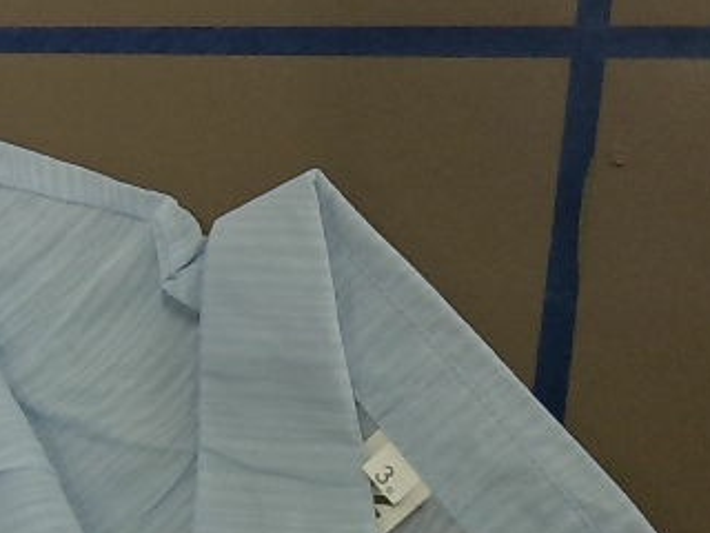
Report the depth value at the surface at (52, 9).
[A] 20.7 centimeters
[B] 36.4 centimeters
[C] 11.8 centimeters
B
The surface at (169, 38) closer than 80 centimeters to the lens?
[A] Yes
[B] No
A
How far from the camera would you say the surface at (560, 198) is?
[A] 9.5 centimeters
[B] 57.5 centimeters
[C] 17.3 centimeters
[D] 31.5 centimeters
D
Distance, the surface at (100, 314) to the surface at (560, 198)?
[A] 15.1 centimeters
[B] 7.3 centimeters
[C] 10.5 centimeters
A
